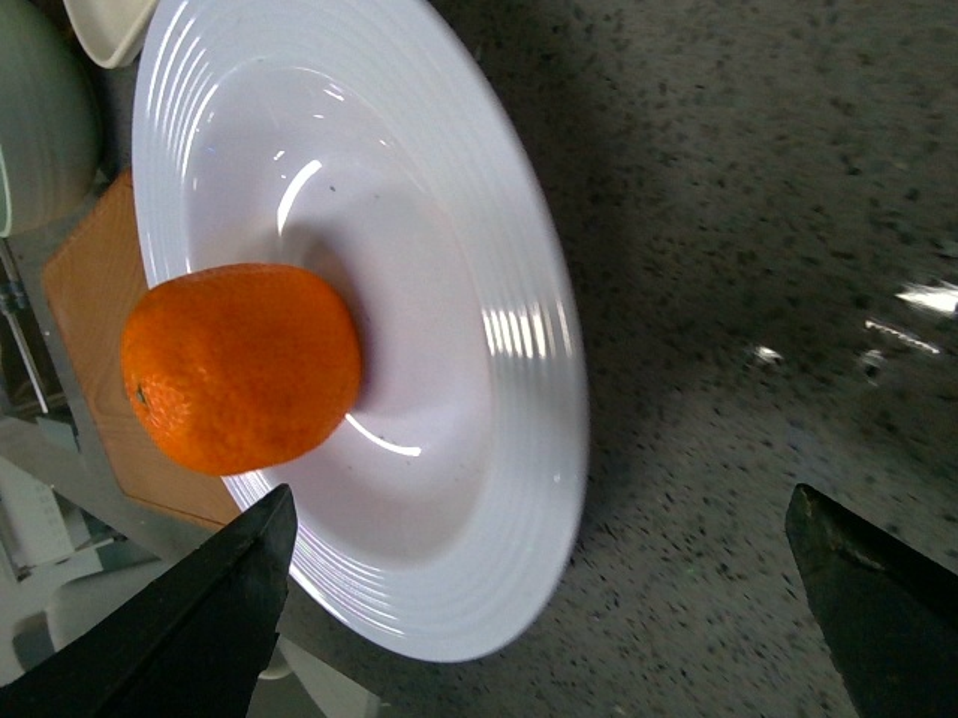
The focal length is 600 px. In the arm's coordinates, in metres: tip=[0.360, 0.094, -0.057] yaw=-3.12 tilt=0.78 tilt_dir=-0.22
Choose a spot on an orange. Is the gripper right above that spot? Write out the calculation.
Orange: at (241, 362)
Going straight down, the gripper lands at: (683, 404)
Offset right in the picture ~ -0.107 m
Offset up in the picture ~ -0.004 m
Picture right, in the arm's axes = (cos(yaw), sin(yaw)) = (cos(-3.12), sin(-3.12)) = (-1.000, -0.022)
Picture up, in the arm's axes = (-sin(yaw), cos(yaw)) = (0.022, -1.000)
Move = offset right * picture right + offset up * picture up = -0.107 * (-1.000, -0.022) + (-0.004) * (0.022, -1.000) = (0.107, 0.006) m
Goal = tip + move = (0.360, 0.094) + (0.107, 0.006) = (0.467, 0.100) m
Length of the move = sqrt(0.107**2 + 0.006**2) = 0.107 m
Lined up (within 0.02 m)? 0.107 >= 0.02, so no
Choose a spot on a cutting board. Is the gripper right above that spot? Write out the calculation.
Cutting board: at (95, 280)
Going straight down, the gripper lands at: (683, 404)
Offset right in the picture ~ -0.399 m
Offset up in the picture ~ -0.032 m (as if seen from straight overhead; perspective puts the point's pixel above the landing spot)
Picture right, in the arm's axes = (cos(yaw), sin(yaw)) = (cos(-3.12), sin(-3.12)) = (-1.000, -0.022)
Picture up, in the arm's axes = (-sin(yaw), cos(yaw)) = (0.022, -1.000)
Move = offset right * picture right + offset up * picture up = -0.399 * (-1.000, -0.022) + (-0.032) * (0.022, -1.000) = (0.398, 0.041) m
Goal = tip + move = (0.360, 0.094) + (0.398, 0.041) = (0.758, 0.135) m
Length of the move = sqrt(0.398**2 + 0.041**2) = 0.400 m
Lined up (within 0.02 m)? 0.400 >= 0.02, so no
